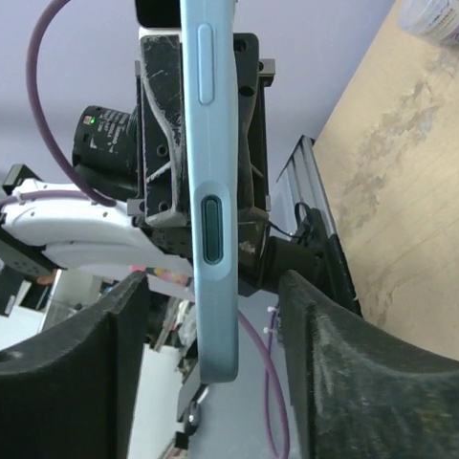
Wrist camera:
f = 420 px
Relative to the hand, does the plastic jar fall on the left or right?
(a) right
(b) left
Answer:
(a) right
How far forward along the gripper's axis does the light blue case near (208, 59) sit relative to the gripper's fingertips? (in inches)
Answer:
0.4 in
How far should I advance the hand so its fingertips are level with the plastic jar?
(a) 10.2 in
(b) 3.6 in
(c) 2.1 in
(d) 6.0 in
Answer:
(a) 10.2 in
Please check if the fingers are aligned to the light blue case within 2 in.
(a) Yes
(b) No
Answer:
(b) No
